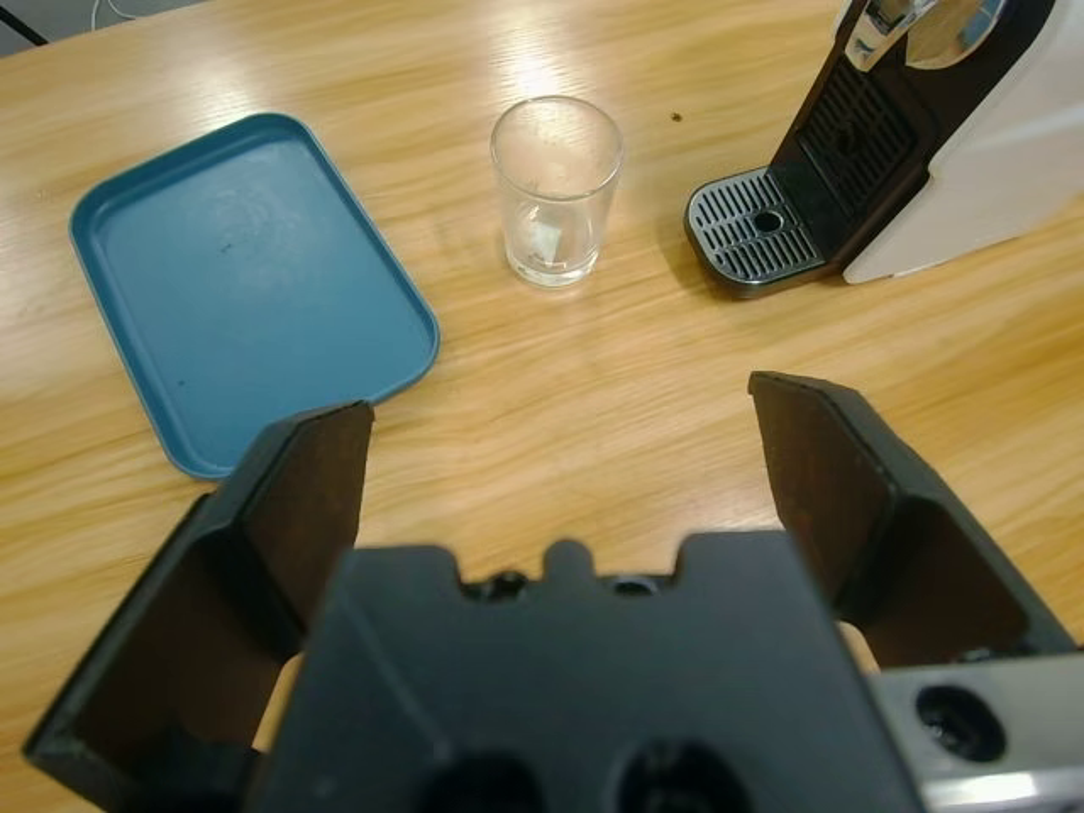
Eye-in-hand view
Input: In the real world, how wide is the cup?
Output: approximately 6.2 cm
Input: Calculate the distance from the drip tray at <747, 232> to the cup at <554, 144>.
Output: approximately 13.6 cm
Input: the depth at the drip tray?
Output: approximately 33.0 cm
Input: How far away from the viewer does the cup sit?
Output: approximately 30.6 cm
